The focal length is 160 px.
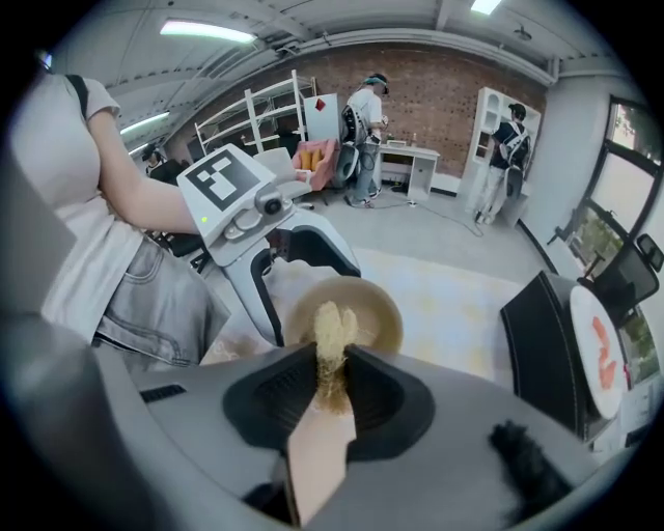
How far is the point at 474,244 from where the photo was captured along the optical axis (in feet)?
5.337

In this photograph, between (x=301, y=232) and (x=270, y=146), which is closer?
(x=301, y=232)

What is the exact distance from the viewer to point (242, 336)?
208 millimetres

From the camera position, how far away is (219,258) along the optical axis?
0.463ft

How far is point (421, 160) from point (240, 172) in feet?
9.513

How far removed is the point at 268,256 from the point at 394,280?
19.9 cm

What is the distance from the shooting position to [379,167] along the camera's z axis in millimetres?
2406

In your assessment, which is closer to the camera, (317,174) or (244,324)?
(244,324)

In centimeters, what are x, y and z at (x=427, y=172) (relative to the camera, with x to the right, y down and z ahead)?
(154.8, -156.9, 214.1)

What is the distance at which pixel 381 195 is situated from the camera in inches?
101.58

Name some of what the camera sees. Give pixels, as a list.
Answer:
- loofah (334, 331)

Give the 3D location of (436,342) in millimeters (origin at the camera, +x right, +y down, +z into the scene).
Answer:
(136, 102, 176)

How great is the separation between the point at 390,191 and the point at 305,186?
1626 millimetres

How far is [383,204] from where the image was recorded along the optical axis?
2.346 meters

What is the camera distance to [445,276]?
0.246 m

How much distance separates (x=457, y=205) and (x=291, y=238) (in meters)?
3.216

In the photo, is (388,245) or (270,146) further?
(270,146)

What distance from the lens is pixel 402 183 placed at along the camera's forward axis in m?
2.724
